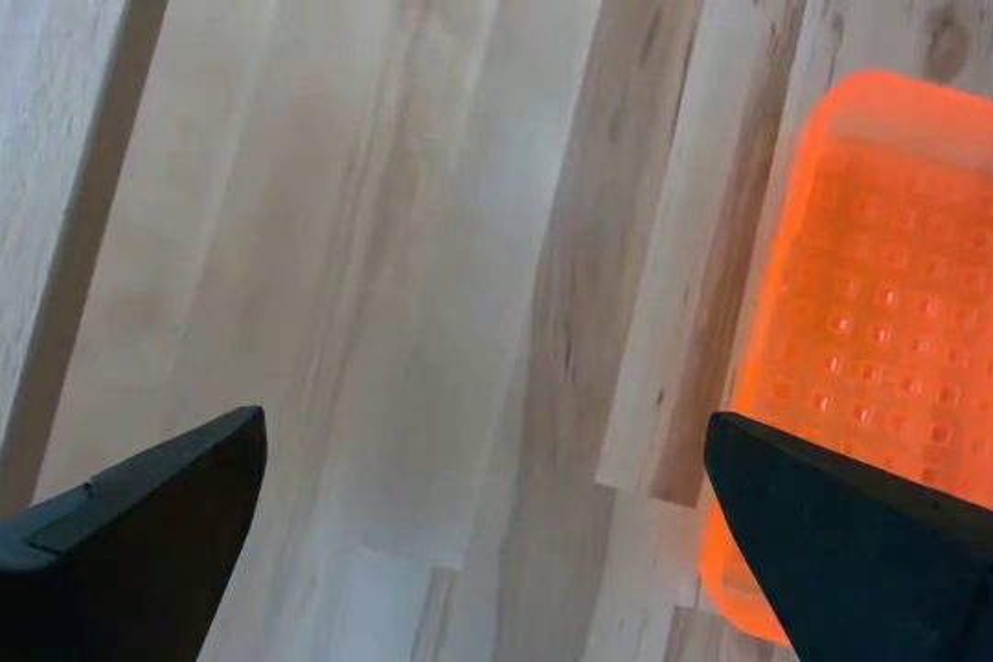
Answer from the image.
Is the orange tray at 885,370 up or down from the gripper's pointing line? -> down
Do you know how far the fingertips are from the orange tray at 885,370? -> 0.220 m
